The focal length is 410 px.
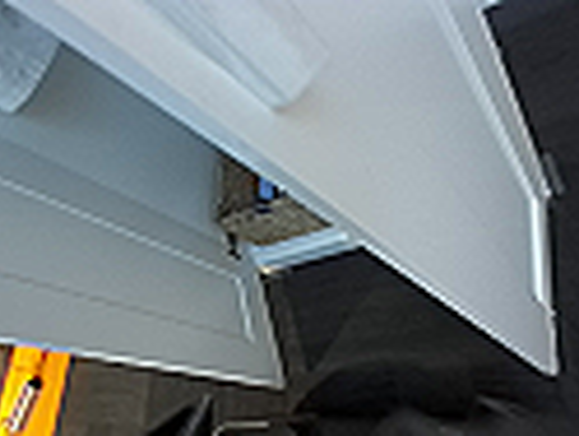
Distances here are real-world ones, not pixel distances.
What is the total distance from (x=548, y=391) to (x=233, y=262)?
28.61 inches

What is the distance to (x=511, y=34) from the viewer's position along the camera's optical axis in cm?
110.5

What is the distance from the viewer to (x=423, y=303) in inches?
38.68

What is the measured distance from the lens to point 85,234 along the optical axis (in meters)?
0.72

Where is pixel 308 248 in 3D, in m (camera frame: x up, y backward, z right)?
(-0.085, -1.145, 0.052)

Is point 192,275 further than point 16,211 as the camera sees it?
Yes

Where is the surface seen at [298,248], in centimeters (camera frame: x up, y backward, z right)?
(-8.5, -114.3, 2.6)

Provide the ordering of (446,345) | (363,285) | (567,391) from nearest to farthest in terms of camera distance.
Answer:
(567,391), (446,345), (363,285)

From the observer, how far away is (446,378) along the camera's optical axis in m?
0.89

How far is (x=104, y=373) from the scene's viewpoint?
156.9cm

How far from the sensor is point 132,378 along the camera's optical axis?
1465 millimetres

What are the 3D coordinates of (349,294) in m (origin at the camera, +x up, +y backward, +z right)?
(-0.210, -1.112, 0.164)

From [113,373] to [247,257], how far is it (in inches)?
33.97

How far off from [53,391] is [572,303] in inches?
75.11

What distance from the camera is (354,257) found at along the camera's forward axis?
114.6cm

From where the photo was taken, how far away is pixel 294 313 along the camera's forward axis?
120.0cm

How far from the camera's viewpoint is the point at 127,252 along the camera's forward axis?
2.563ft

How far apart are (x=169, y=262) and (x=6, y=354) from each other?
1.78 metres

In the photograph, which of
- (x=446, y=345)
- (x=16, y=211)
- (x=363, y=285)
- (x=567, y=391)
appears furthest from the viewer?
(x=363, y=285)

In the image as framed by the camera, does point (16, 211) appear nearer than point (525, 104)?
Yes

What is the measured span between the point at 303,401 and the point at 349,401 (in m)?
0.14

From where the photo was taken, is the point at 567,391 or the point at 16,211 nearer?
the point at 16,211

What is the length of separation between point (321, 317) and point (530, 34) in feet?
3.05
